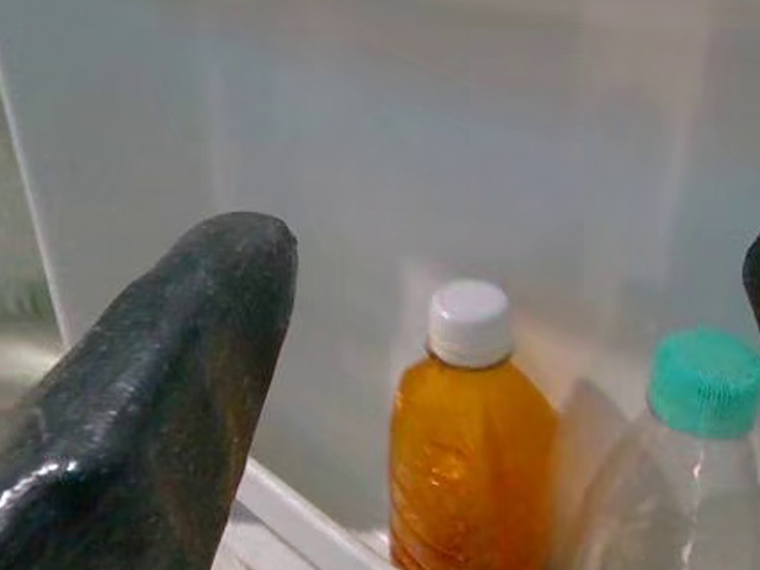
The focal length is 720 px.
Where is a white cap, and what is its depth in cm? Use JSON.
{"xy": [472, 335], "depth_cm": 24.7}
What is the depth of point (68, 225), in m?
0.331
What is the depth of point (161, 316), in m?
0.068
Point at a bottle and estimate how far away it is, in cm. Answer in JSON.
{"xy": [472, 423], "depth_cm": 24.7}
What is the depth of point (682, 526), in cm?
20.2
